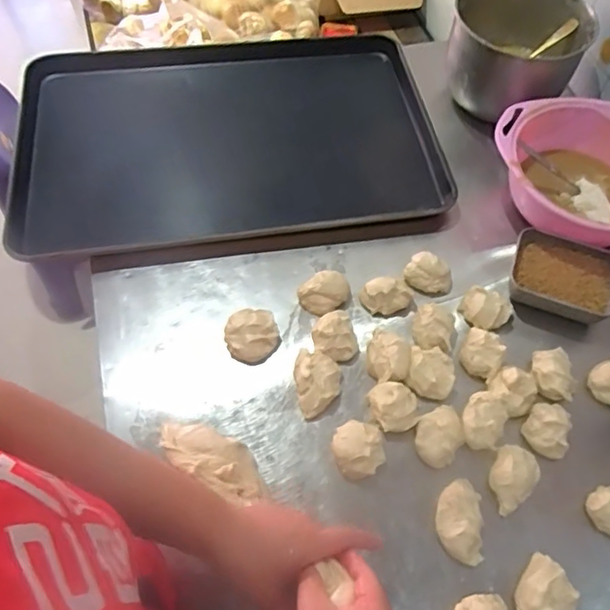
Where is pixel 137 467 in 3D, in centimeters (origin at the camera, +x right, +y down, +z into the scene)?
(-12.9, 12.6, 42.2)

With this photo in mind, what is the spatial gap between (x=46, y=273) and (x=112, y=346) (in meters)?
1.064

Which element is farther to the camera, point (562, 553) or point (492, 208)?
point (492, 208)

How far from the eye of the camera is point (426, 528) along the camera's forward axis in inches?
21.94

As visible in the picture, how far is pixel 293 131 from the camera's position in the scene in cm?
90.6

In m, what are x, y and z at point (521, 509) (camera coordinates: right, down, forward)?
(0.233, 0.221, 0.565)

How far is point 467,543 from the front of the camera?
52.5 centimetres

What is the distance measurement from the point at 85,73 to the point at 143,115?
0.113m

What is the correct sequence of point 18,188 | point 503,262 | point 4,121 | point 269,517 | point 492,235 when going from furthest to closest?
point 4,121 > point 18,188 > point 492,235 > point 503,262 > point 269,517

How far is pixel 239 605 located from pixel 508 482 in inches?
11.66

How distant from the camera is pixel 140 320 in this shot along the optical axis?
0.679 meters

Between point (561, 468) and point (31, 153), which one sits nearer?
point (561, 468)

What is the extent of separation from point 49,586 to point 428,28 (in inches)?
60.08

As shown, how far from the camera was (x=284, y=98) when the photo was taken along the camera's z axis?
3.067 ft

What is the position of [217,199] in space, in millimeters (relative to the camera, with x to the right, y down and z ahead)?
(-135, -162, 856)

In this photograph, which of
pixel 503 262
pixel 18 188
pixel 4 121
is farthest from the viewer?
pixel 4 121

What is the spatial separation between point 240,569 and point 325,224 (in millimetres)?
464

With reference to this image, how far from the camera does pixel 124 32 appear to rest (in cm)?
125.9

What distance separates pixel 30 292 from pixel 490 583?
5.057 ft

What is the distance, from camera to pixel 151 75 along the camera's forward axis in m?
0.948

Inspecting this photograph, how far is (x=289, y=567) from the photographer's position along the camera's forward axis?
426 millimetres

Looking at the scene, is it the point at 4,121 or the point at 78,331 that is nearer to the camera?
the point at 4,121

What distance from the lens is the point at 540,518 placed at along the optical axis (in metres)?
0.574
